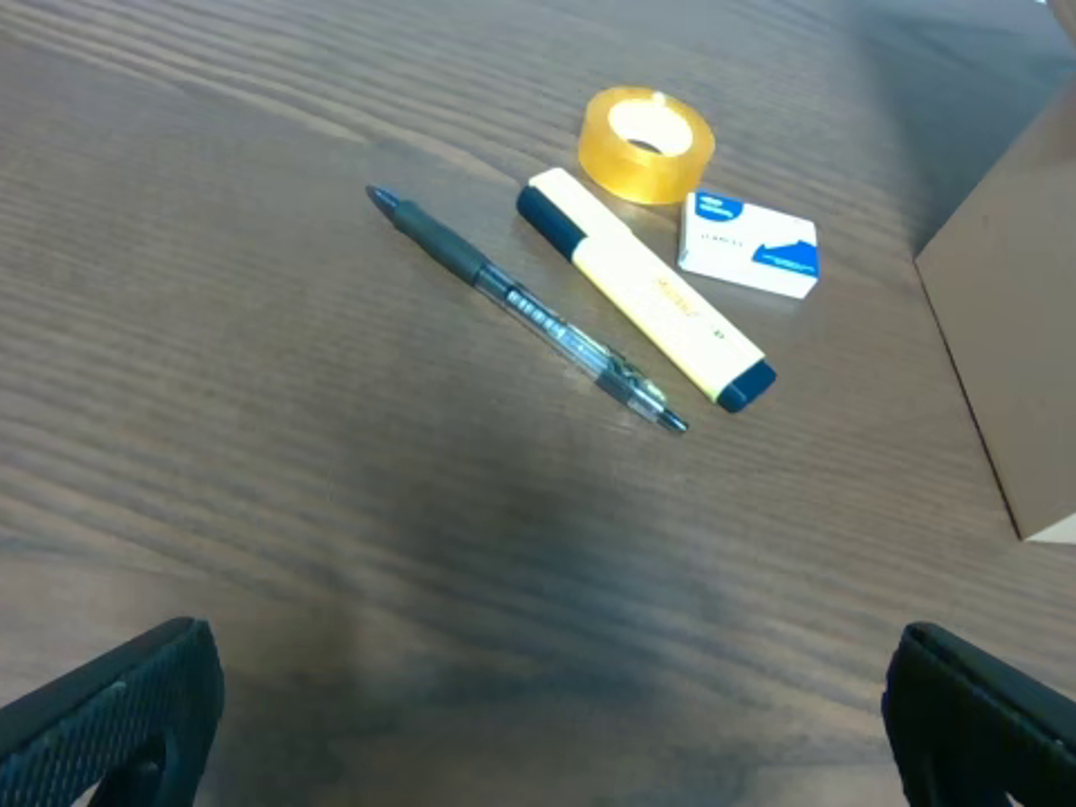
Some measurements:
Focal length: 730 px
Could you estimate how far the black pen near (456, 254) is from the camera?
about 25.5 centimeters
How far does the yellow highlighter near (664, 305) extend at its longest?
about 11.6 centimeters
What's the camera depth reading for the yellow highlighter near (664, 305)?
about 25.5 centimeters
